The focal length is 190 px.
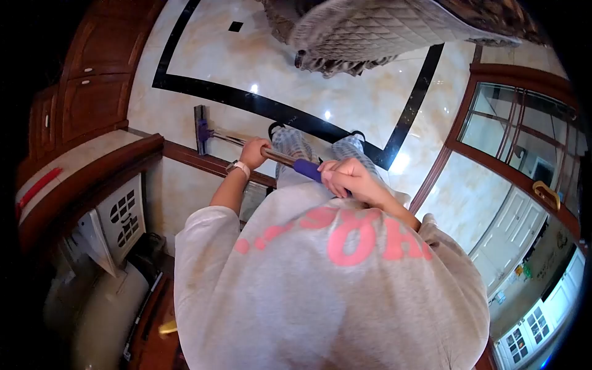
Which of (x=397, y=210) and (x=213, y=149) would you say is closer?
(x=397, y=210)

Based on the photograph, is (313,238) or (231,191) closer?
(313,238)

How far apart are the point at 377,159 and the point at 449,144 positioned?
0.721 metres

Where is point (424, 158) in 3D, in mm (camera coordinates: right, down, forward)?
(973, -317, 1293)

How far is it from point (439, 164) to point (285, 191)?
60.80 inches

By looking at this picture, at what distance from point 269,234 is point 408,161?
136.5cm

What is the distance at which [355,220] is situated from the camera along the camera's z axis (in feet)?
0.756

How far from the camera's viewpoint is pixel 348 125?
1.141 m

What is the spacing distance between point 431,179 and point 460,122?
1.908ft

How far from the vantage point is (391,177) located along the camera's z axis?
1.390 metres

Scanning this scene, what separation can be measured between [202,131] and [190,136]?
0.537 feet

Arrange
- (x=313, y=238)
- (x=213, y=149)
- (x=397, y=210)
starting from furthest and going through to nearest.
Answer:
(x=213, y=149) > (x=397, y=210) > (x=313, y=238)

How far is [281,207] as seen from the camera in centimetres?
31.6

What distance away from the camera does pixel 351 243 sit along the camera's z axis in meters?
0.211

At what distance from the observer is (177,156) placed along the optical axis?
115.8cm

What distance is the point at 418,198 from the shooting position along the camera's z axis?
4.695ft

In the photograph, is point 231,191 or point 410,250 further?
point 231,191

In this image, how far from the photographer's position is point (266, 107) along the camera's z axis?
1103 mm

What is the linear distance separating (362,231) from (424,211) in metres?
2.073

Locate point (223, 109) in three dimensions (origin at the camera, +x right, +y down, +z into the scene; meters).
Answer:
(-0.538, -0.581, 1.069)

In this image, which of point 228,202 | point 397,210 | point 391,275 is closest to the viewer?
point 391,275

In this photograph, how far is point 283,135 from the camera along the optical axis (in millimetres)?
1092

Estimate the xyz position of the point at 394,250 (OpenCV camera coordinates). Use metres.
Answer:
(0.103, 0.061, 0.193)
